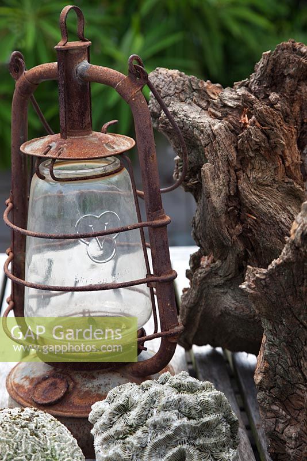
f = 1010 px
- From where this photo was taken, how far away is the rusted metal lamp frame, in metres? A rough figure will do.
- 0.73 metres.
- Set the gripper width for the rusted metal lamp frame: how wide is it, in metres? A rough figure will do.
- 0.13 metres.
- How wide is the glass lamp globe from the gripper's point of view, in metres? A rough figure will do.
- 0.09 metres.
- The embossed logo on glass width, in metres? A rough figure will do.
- 0.03 metres.
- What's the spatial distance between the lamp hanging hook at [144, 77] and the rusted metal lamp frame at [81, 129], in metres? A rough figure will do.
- 0.06 metres.
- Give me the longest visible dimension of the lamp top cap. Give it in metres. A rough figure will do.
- 0.08 metres.
